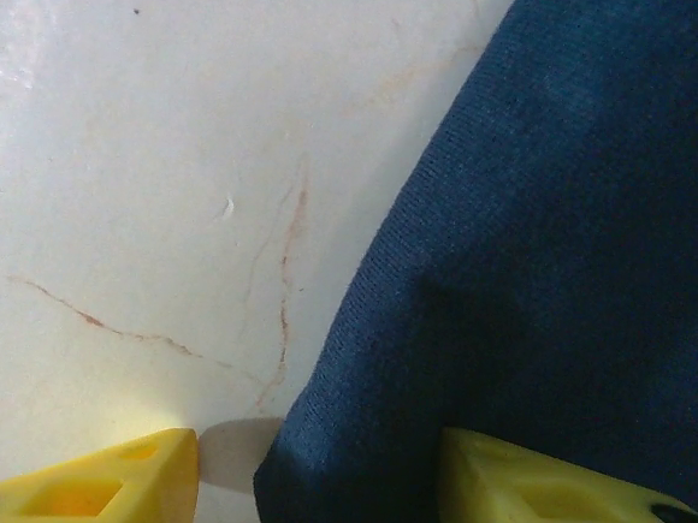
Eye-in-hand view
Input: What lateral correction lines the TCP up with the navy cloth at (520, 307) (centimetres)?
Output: right by 3.5
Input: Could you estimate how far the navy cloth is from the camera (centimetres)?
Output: 8.2
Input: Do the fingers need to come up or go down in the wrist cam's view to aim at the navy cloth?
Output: up
